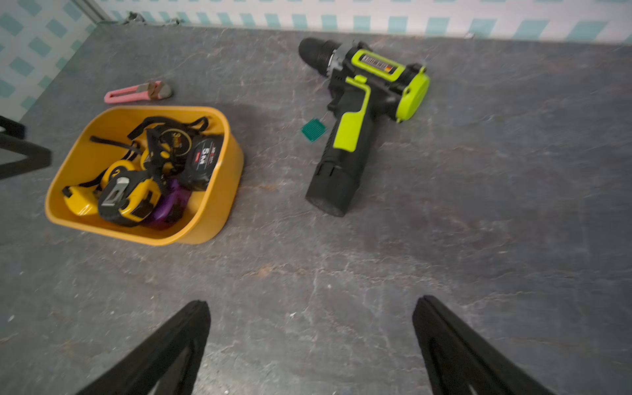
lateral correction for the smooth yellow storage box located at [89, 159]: left
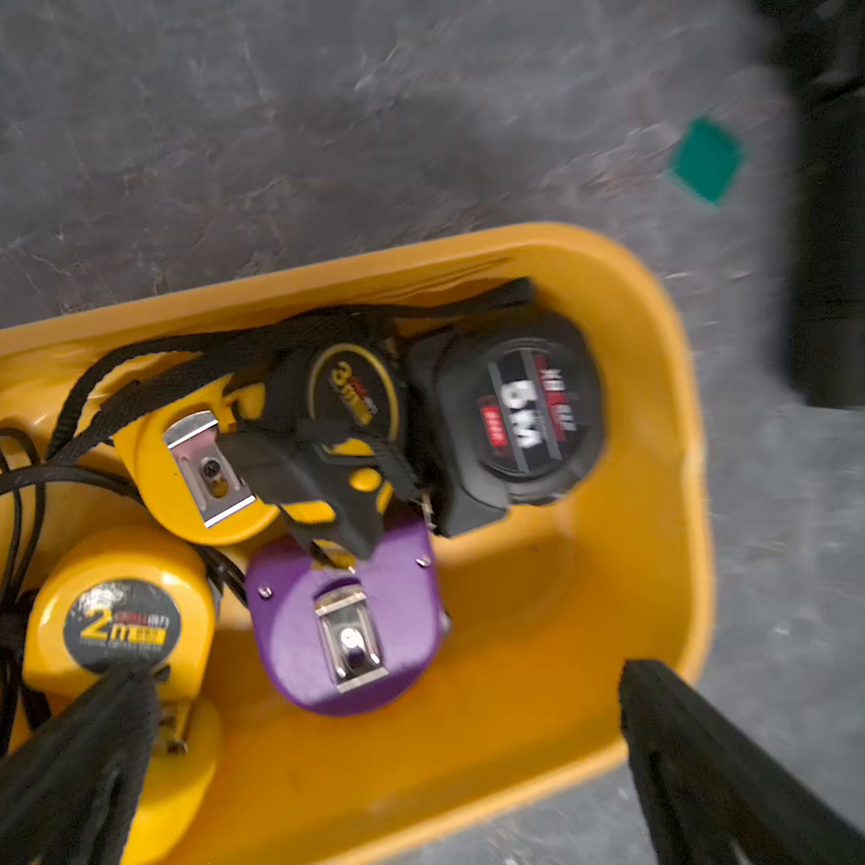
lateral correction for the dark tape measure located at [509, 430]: right
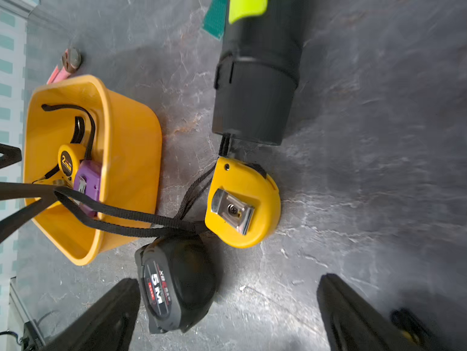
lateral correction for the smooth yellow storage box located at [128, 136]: left
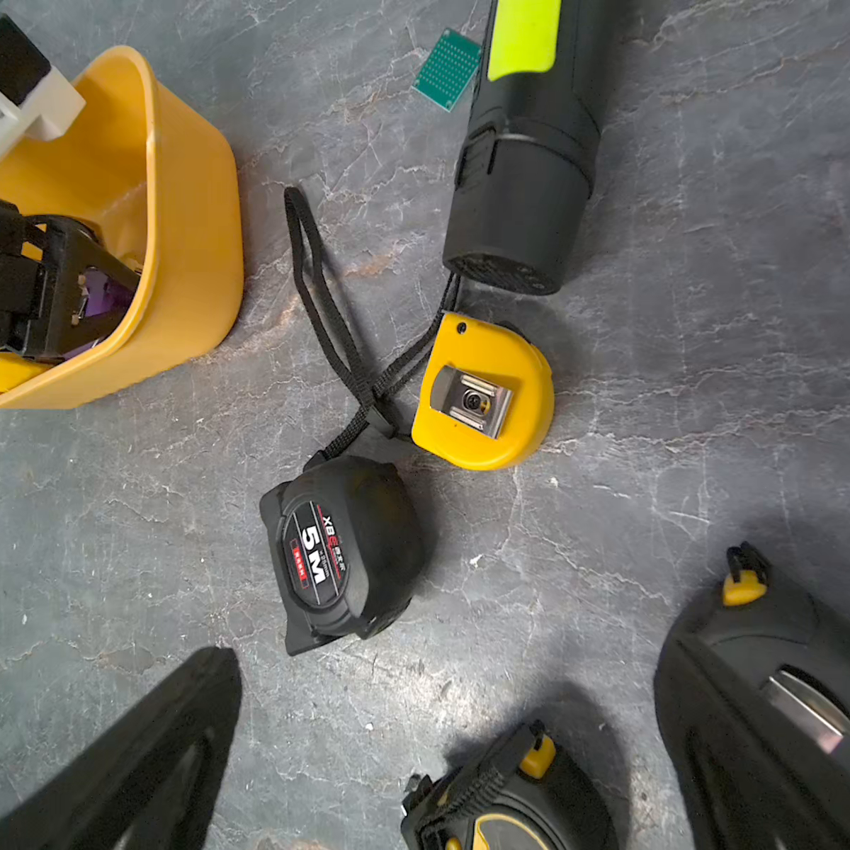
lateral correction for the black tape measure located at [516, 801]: right
